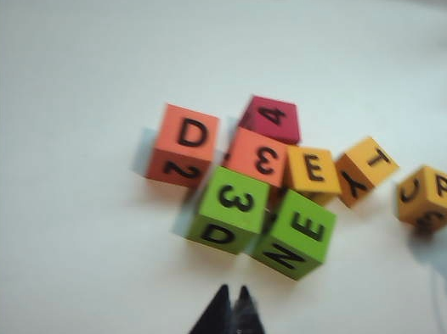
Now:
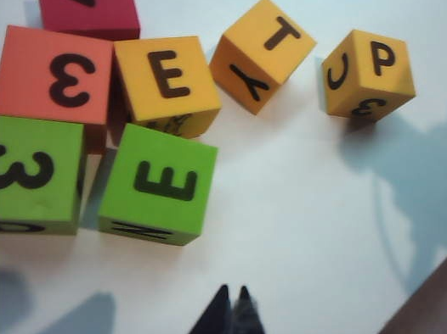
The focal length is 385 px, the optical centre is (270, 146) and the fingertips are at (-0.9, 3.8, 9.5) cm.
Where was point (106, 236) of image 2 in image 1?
[254, 262]
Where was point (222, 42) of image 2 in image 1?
[342, 157]
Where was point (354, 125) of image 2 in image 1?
[417, 232]
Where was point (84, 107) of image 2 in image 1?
[270, 175]
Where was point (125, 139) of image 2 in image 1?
[288, 197]
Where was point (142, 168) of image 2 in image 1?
[295, 215]
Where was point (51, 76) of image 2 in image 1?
[256, 156]
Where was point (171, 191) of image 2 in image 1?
[310, 232]
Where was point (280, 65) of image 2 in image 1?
[376, 176]
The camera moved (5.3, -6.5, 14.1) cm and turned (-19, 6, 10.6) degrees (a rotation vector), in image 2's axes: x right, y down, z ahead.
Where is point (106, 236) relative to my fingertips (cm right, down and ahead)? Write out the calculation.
Same point in image 1: (254, 262)
Lens distortion: small
Corrected for the turn = (254, 262) rotated by (19, -6, -10.6) degrees = (224, 137)
Disparity in x = 224 - 106 = 118 px
Pixels from centre = 224 - 270 = -46 px
Depth = (focal length * move right - pixels from centre * move ahead) / disparity = (385 * 5.3 - (-46) * 14.1) / 118 = (2040.5 - (-648.6)) / 118 = 2689.1 / 118 = 22.8 cm
Right of the camera = (x - centre x) * depth / focal length = (106 - 270) * 22.8 / 385 = -9.7 cm
Down from the camera = (y - centre y) * depth / focal length = (236 - 146) * 22.8 / 385 = 5.3 cm
Offset = (right, down, depth) - fingertips = (-9.7, 5.3, 22.8) - (-0.9, 3.8, 9.5) = (-8.8, 1.5, 13.3) cm
Would the fingertips close on that exact spot? no
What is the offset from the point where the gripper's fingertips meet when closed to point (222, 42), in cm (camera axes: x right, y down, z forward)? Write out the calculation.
Same point in image 1: (342, 157)
Lens distortion: small
Corrected for the turn = (342, 157) rotated by (19, -6, -10.6) degrees = (292, 17)
Disparity in x = 292 - 222 = 70 px
Pixels from centre = 292 - 270 = 22 px
Depth = (focal length * move right - pixels from centre * move ahead) / disparity = (385 * 5.3 - 22 * 14.1) / 70 = (2040.5 - 310.2) / 70 = 1730.3 / 70 = 24.7 cm
Right of the camera = (x - centre x) * depth / focal length = (222 - 270) * 24.7 / 385 = -3.1 cm
Down from the camera = (y - centre y) * depth / focal length = (42 - 146) * 24.7 / 385 = -6.7 cm
Offset = (right, down, depth) - fingertips = (-3.1, -6.7, 24.7) - (-0.9, 3.8, 9.5) = (-2.2, -10.5, 15.2) cm
Would the fingertips close on that exact spot? no
